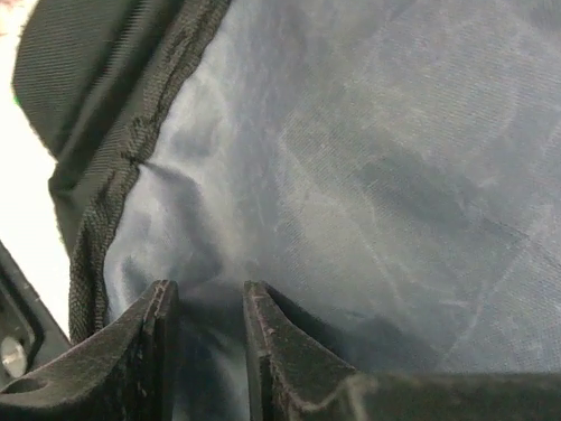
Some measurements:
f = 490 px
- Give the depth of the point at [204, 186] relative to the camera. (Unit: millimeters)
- 159 millimeters.
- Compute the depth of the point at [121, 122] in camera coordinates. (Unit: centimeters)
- 17.7 centimeters.
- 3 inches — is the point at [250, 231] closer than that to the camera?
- No.
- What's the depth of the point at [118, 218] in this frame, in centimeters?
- 17.9 centimeters.
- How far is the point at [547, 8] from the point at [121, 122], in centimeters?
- 13.3 centimeters.
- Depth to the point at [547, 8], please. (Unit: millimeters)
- 111 millimeters.
